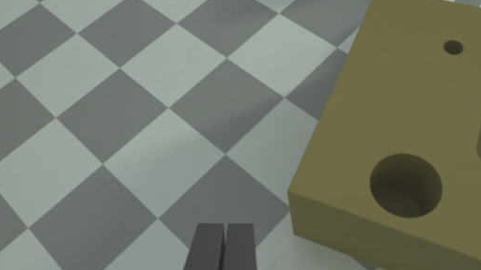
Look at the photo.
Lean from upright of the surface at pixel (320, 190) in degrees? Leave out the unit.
90

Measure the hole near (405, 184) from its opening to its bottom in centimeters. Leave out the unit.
3.5

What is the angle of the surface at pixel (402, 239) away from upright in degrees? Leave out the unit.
0

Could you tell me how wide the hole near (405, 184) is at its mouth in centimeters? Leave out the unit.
2.7

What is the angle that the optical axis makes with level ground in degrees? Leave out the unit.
57

